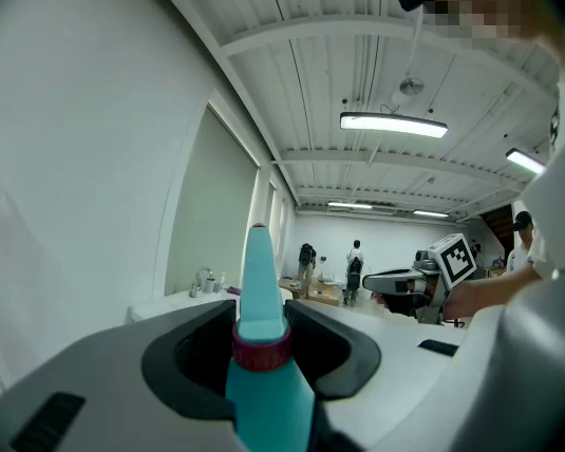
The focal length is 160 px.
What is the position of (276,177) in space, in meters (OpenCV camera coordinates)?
(-0.114, -0.930, 2.996)

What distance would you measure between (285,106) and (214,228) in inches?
65.05

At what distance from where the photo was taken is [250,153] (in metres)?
2.16

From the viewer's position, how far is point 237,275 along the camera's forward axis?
7.145 feet

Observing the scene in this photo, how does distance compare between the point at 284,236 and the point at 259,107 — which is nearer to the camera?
the point at 259,107

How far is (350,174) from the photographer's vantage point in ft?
10.35

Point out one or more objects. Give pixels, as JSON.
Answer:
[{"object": "teal spray bottle", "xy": [264, 396]}]

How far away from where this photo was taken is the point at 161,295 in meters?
0.81

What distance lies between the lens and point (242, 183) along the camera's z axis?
6.911 feet

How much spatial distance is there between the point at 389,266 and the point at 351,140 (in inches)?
155.70

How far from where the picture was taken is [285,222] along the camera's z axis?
4.00 meters

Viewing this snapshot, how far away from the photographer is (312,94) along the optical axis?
1.44 meters

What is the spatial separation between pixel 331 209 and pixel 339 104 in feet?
10.55

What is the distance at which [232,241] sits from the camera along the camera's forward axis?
2000mm

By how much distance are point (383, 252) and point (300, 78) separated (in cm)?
480.0

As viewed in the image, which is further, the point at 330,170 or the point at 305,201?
the point at 305,201

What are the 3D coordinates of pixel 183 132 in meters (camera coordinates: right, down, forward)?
(-0.653, -0.631, 0.851)

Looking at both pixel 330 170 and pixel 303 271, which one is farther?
pixel 303 271
